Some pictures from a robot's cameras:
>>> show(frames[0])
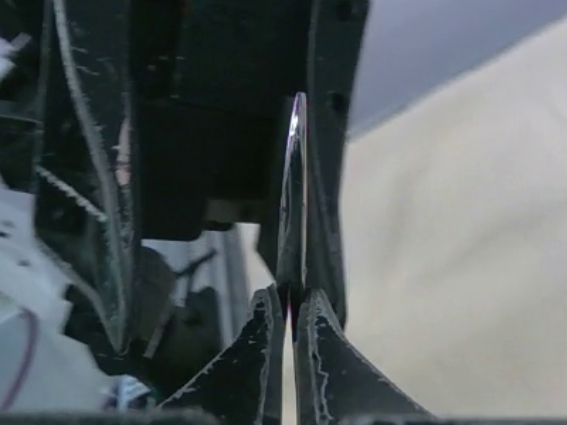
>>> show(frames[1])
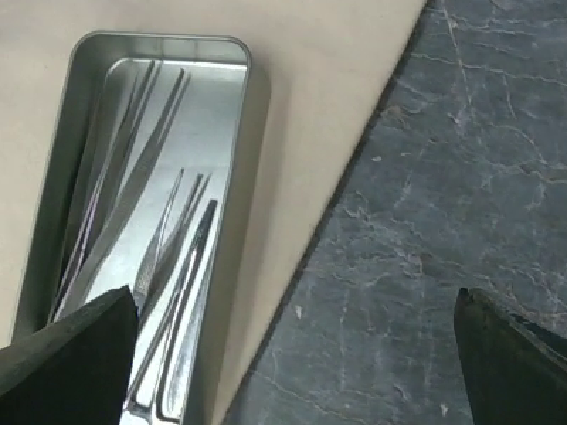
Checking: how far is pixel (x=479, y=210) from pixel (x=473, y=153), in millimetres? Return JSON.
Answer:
{"result_mm": 25}
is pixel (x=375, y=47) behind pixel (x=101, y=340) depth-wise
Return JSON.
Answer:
{"result": true}
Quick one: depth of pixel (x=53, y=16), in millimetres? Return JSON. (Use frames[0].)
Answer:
{"result_mm": 184}
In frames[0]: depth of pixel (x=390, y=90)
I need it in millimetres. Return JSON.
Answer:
{"result_mm": 766}
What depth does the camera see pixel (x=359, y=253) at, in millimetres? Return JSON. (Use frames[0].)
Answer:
{"result_mm": 548}
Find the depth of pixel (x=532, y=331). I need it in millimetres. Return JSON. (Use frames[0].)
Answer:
{"result_mm": 407}
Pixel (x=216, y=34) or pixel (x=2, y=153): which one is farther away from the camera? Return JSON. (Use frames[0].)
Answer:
{"result": "pixel (x=2, y=153)"}
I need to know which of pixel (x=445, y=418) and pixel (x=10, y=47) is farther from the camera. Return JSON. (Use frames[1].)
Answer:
{"result": "pixel (x=10, y=47)"}
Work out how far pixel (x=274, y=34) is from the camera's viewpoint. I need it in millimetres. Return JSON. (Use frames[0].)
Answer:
{"result_mm": 212}
